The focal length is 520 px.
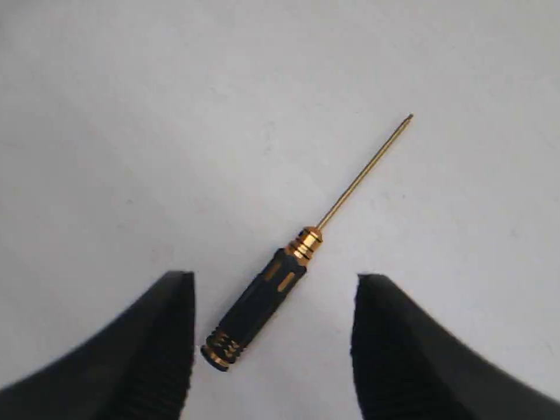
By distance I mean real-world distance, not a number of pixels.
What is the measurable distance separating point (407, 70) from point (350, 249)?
10.5 centimetres

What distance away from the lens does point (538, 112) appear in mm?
290

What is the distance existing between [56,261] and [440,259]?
0.207 metres

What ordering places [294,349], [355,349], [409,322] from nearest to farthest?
[409,322]
[355,349]
[294,349]

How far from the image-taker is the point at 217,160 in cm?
28.8

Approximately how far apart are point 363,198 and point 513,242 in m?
0.082

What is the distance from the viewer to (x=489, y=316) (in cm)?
27.8

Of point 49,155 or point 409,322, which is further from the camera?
point 49,155

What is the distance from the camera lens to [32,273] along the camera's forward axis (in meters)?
0.282

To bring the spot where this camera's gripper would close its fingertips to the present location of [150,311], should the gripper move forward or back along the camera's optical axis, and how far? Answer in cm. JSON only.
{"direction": "back", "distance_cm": 2.7}

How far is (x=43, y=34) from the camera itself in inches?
11.69

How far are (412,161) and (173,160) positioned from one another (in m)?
0.132

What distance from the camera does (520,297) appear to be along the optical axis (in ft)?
0.917

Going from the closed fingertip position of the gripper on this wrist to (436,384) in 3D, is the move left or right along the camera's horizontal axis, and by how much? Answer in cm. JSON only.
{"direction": "right", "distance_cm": 2.3}

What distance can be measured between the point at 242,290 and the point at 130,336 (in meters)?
0.196

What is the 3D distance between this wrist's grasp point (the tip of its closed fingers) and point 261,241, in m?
0.162

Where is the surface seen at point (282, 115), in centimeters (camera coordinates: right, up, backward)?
(0.1, 5.3, -29.1)

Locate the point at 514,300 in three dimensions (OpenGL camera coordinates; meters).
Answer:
(0.123, -0.047, -0.279)

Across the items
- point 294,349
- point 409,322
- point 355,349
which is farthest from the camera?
point 294,349

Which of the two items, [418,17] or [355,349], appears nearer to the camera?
[355,349]

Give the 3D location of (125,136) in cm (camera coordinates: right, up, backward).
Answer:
(-8.7, 4.1, -29.0)

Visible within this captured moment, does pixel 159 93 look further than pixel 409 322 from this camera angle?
Yes

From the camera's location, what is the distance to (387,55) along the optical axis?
294 mm

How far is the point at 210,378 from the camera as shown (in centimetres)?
27.6

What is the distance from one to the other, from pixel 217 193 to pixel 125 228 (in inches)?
2.13

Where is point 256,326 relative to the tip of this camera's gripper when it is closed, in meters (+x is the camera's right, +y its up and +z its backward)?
(-0.010, -0.035, -0.144)

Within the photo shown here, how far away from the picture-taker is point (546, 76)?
0.292m
